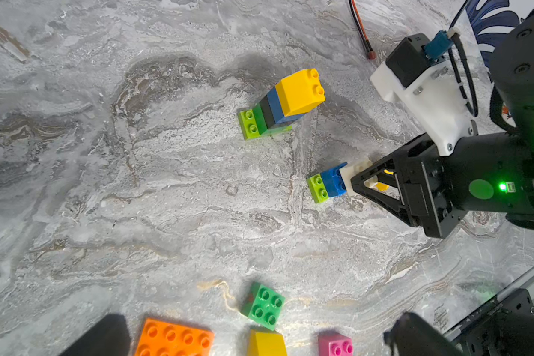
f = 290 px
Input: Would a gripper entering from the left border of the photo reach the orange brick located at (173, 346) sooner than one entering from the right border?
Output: yes
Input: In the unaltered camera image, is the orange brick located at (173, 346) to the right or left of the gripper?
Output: left
